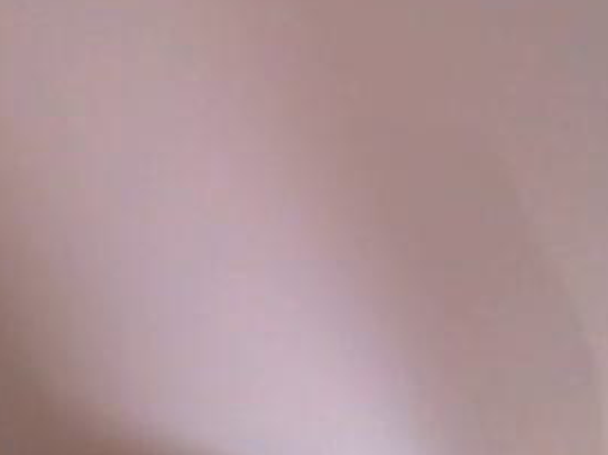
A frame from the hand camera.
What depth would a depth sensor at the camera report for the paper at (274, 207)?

That's 89 millimetres.

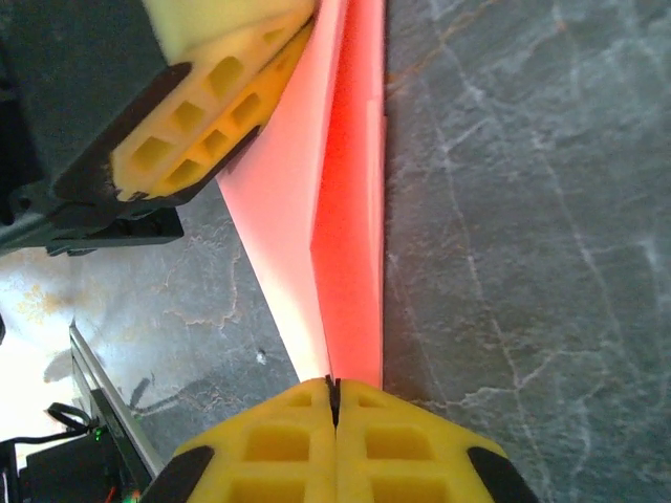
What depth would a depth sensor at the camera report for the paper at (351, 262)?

That's 98 millimetres.

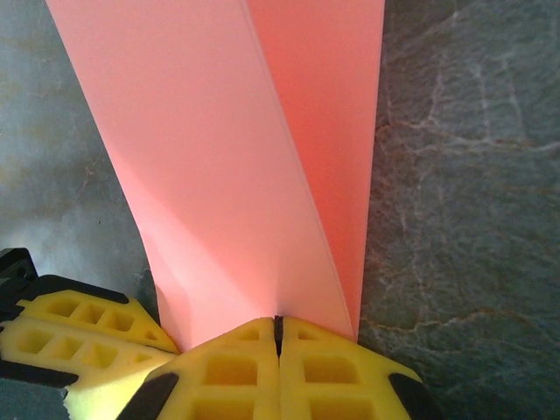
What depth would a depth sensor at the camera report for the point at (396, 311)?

That's 71 millimetres.

